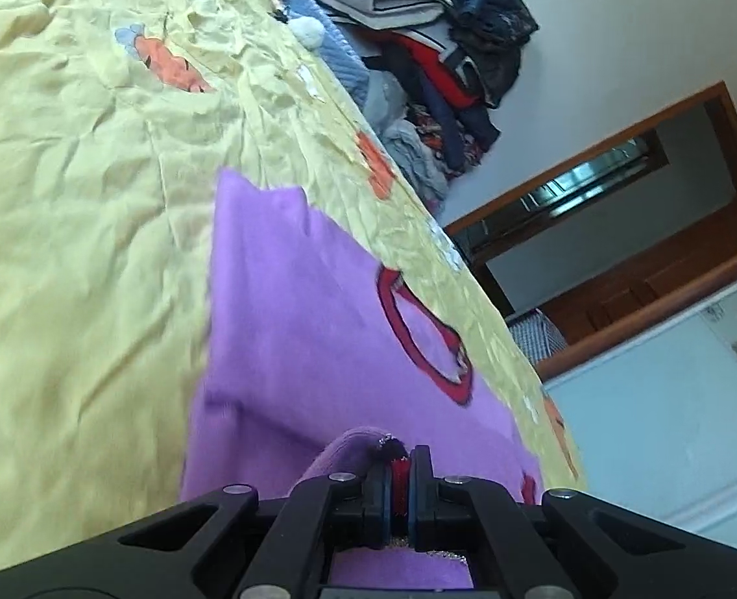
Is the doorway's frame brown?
Yes, it's brown.
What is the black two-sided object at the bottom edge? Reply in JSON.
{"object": "gripper"}
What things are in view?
A purple garment with red trim on a yellow bed sheet, a pile of clothes, a wooden-framed doorway and a black gripper are in view.
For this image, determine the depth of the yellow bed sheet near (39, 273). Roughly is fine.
about 0.16 m
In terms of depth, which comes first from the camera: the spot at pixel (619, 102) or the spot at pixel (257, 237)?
the spot at pixel (257, 237)
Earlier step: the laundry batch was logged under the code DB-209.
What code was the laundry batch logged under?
The laundry batch was logged under DB-209.
